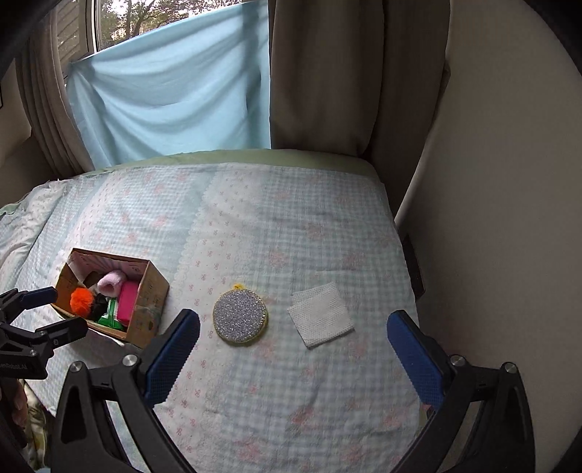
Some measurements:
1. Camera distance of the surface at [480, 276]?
36.8 centimeters.
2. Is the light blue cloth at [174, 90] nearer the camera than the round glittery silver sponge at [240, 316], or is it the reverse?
The round glittery silver sponge.
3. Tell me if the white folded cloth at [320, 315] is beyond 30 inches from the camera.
No.
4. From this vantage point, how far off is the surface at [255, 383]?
32.3 centimeters.
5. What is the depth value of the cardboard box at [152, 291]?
37.2 centimeters.
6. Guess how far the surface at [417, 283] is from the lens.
66.4 centimeters.
